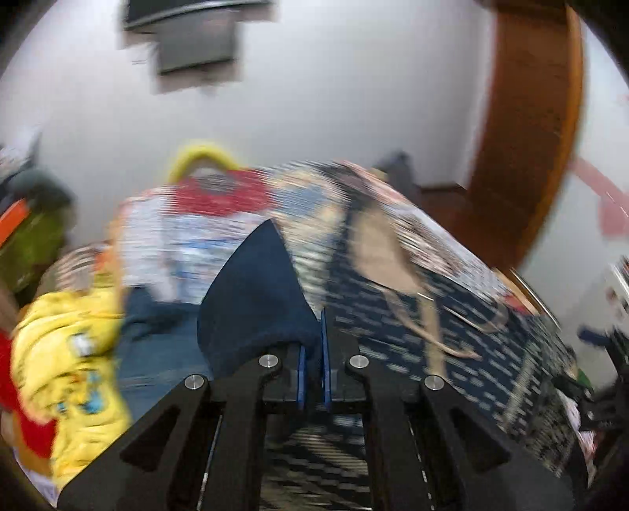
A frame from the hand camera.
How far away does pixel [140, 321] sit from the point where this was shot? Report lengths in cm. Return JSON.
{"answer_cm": 27.2}

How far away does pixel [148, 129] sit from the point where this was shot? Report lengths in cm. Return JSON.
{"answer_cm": 84.2}

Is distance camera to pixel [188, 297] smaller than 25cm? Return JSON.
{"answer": false}

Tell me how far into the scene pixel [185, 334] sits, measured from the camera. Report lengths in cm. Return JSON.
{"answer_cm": 32.1}

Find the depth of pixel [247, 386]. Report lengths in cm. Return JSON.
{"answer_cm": 6.4}

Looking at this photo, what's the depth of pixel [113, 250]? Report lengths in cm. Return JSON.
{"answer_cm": 32.6}

